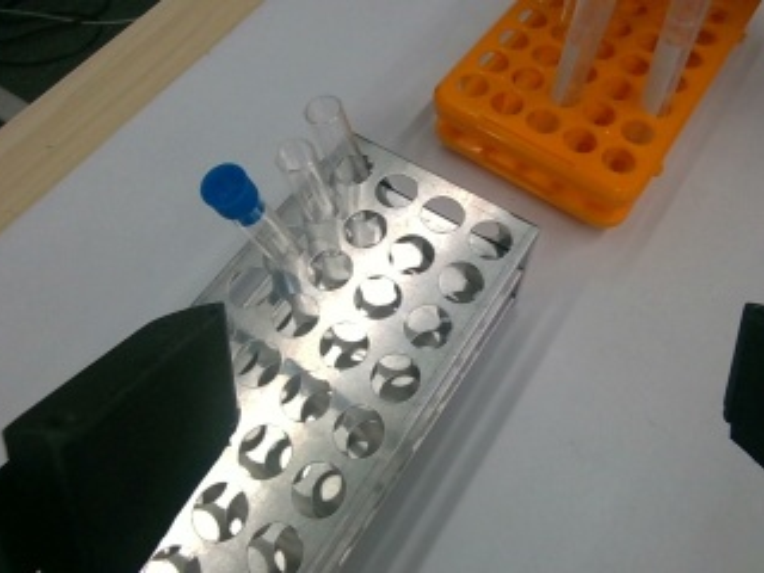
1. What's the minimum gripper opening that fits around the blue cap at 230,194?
About 1.5 centimetres.
